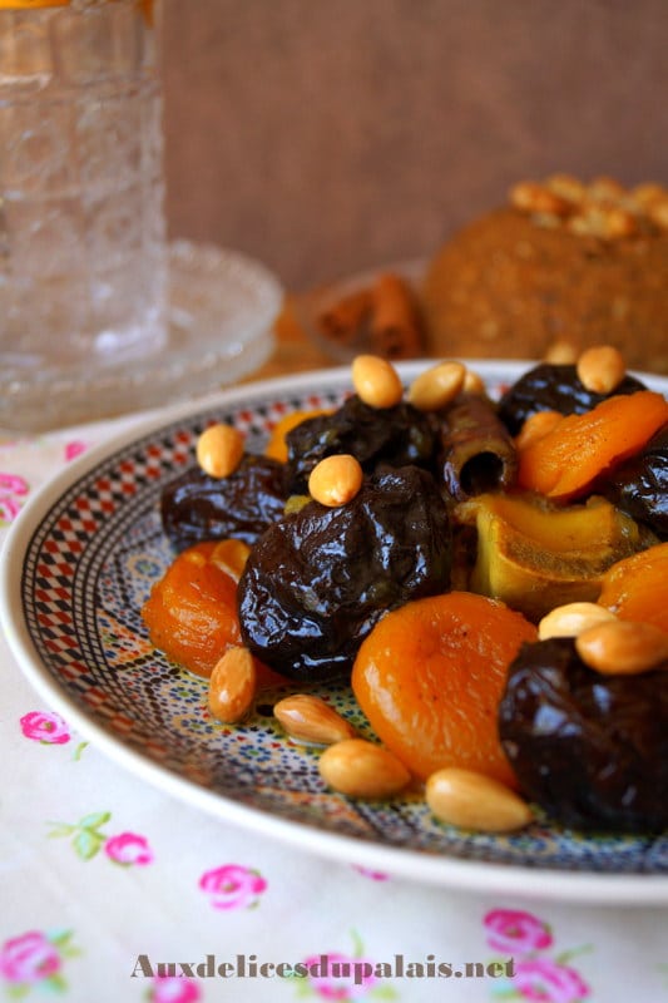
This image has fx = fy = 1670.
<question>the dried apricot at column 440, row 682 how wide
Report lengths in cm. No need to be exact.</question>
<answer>About 3 cm.</answer>
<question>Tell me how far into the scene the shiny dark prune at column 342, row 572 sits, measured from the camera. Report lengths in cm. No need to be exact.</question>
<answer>About 30 cm.</answer>
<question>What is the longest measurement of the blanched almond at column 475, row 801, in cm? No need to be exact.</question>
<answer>About 2 cm.</answer>
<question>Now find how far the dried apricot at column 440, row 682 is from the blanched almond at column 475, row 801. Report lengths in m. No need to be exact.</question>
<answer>About 0.03 m.</answer>
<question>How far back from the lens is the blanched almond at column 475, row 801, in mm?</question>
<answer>About 266 mm.</answer>
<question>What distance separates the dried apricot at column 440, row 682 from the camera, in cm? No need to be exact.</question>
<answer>About 29 cm.</answer>
